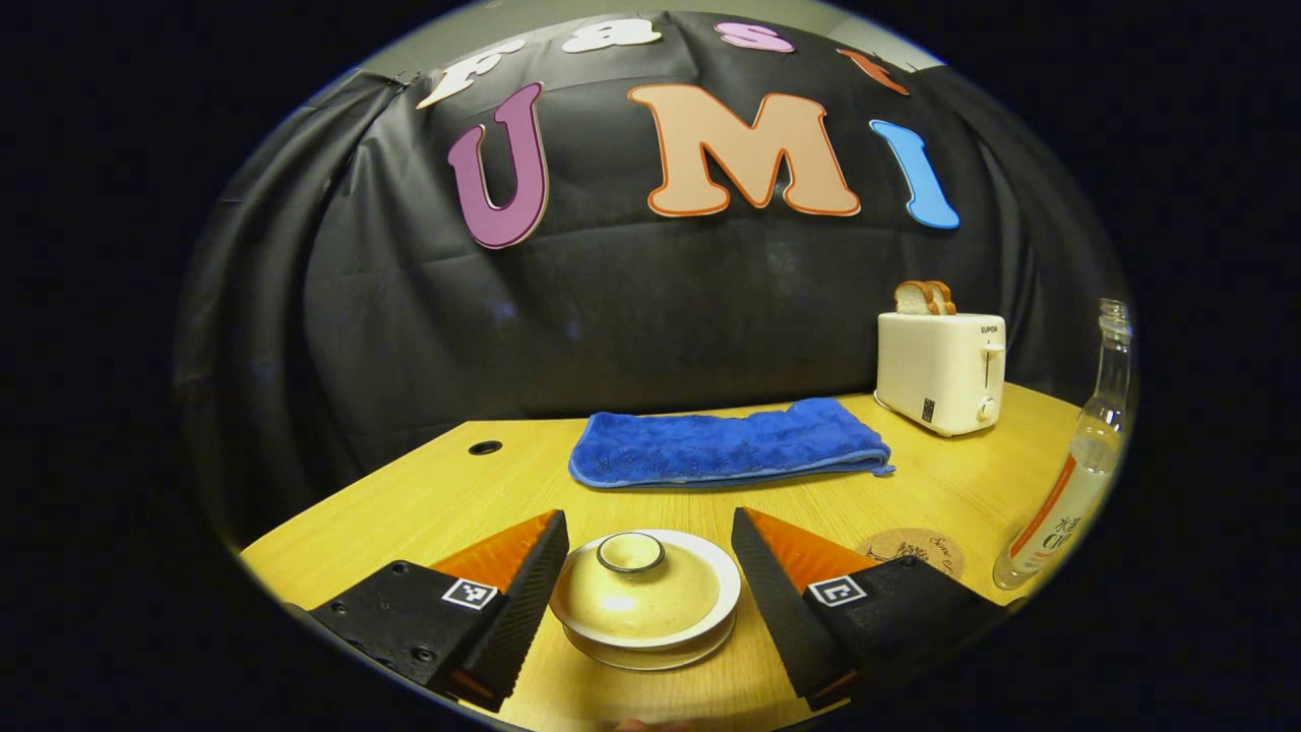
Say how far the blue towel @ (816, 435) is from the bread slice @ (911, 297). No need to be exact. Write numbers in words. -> twenty-six centimetres
